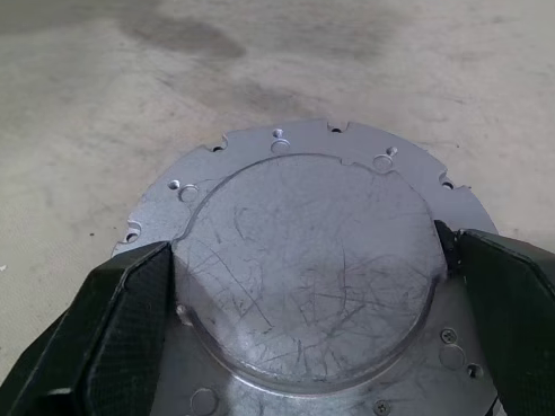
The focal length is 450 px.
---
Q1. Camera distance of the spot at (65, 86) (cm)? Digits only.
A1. 19.6

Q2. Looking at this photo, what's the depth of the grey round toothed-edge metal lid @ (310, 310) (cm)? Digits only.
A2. 9.1

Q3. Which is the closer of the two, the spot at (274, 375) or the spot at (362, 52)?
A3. spot at (274, 375)

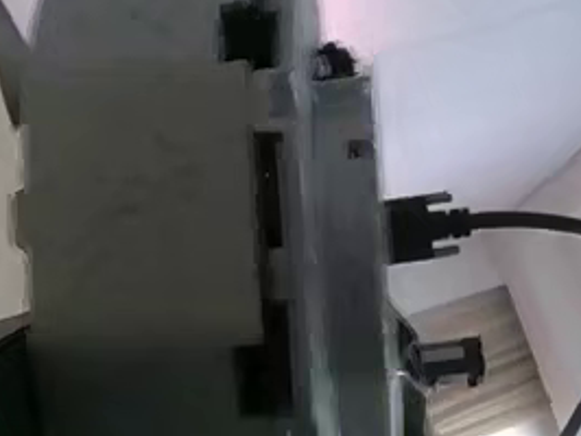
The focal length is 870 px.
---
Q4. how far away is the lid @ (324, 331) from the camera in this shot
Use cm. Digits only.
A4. 9.1

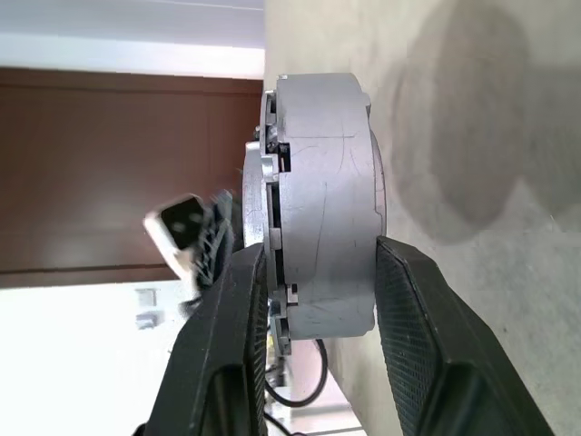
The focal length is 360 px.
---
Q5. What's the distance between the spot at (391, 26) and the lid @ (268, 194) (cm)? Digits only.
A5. 14.4

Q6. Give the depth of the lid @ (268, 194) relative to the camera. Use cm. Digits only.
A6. 9.8

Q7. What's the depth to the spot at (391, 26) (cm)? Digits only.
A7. 18.8

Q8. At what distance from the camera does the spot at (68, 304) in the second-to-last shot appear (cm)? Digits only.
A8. 8.7

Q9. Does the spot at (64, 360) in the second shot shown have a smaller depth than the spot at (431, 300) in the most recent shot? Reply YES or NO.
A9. NO

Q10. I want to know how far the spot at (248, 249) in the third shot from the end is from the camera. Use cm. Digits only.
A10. 9.9

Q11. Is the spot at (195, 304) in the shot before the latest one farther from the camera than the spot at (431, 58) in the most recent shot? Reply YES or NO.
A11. NO

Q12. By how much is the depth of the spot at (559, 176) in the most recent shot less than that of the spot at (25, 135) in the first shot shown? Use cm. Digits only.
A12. 7.7

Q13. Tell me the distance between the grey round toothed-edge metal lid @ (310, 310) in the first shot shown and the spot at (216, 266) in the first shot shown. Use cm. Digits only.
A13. 2.3

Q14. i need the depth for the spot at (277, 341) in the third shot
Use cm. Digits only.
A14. 10.4

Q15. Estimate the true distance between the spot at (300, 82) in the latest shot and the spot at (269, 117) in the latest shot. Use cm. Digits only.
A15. 1.5

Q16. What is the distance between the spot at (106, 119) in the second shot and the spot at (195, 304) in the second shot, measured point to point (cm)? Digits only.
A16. 2.2

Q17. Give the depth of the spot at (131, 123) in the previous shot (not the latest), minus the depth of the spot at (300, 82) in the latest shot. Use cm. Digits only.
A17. -2.4

